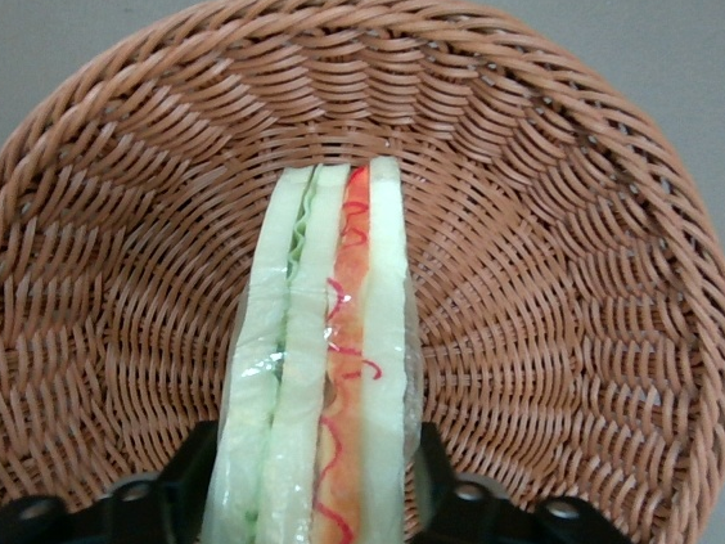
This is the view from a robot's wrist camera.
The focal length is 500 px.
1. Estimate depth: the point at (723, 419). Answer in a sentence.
That's 18.1 centimeters.
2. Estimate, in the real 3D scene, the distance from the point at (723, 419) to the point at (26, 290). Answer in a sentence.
I'd say 26.4 centimeters.
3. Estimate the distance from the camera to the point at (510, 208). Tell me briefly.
About 21.3 centimeters from the camera.
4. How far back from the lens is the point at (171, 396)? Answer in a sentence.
The camera is 22.4 centimeters from the point at (171, 396).
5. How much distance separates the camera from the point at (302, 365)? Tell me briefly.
Roughly 13.9 centimeters from the viewpoint.
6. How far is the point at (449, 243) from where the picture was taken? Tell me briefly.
Maybe 21.4 centimeters.
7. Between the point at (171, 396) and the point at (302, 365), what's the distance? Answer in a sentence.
That's roughly 11.5 centimeters.
